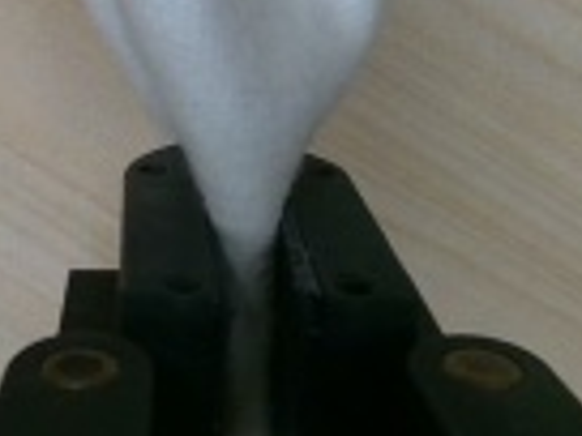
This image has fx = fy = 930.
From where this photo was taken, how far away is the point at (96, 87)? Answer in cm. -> 16.1
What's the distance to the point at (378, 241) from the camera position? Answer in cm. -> 8.9
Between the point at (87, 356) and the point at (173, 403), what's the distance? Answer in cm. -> 1.1
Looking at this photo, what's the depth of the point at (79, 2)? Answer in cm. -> 15.7
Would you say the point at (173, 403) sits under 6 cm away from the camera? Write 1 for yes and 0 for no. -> 0
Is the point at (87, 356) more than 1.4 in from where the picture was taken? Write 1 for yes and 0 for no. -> 1
